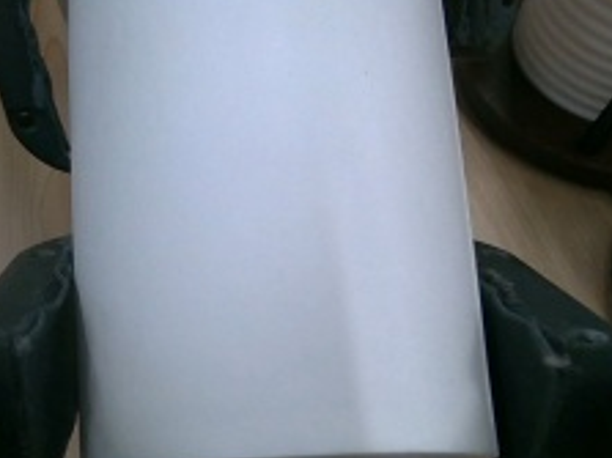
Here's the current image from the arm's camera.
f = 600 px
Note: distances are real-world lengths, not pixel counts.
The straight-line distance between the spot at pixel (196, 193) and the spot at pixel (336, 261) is 18 millimetres.
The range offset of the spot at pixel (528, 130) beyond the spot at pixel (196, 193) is 145 millimetres.
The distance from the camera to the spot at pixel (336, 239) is 71 millimetres.
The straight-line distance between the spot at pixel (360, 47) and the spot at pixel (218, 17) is 18 millimetres.
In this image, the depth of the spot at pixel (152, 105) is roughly 73 millimetres.
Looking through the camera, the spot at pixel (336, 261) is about 71 millimetres away.
